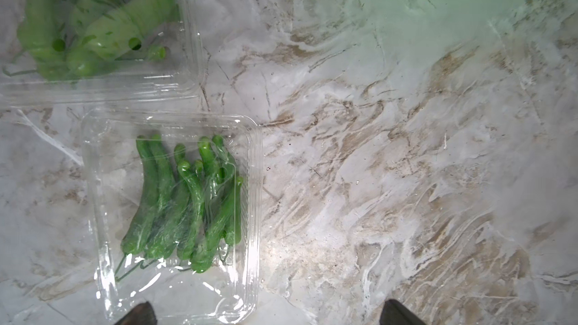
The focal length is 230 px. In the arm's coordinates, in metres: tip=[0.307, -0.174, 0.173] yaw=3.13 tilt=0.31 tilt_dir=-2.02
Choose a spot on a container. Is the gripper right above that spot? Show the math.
Container: pixel (215, 296)
Spot straight below the gripper: (250, 201)
Gap right in the picture ≈ -0.043 m
Gap up in the picture ≈ -0.108 m
Picture right, in the arm's axes = (cos(yaw), sin(yaw)) = (cos(3.13), sin(3.13)) = (-1.000, 0.012)
Picture up, in the arm's axes = (-sin(yaw), cos(yaw)) = (-0.012, -1.000)
Move = gap right × picture right + gap up × picture up = -0.043 × (-1.000, 0.012) + (-0.108) × (-0.012, -1.000) = (0.044, 0.107) m
Goal = tip + move = (0.307, -0.174) + (0.044, 0.107) = (0.351, -0.067) m
Distance to move = √(0.044² + 0.107²) = 0.116 m
Lined up (within 0.02 m)? 0.116 ≥ 0.02, so no
